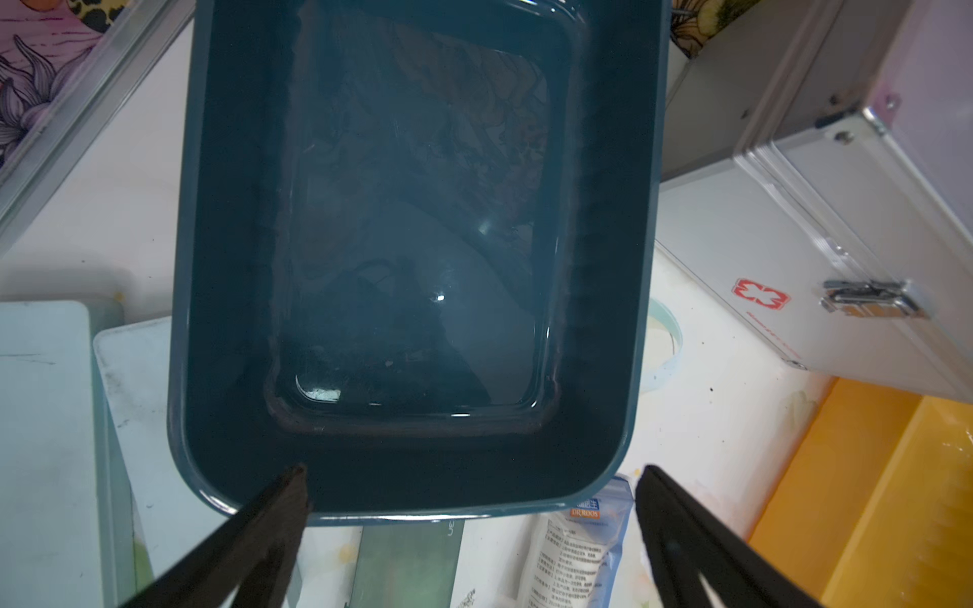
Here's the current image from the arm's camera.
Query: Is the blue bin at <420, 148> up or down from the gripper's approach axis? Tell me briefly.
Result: It's up.
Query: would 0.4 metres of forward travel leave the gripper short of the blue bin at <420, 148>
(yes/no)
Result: no
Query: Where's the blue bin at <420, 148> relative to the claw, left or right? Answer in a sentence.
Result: Relative to my fingers, the blue bin at <420, 148> is on my left.
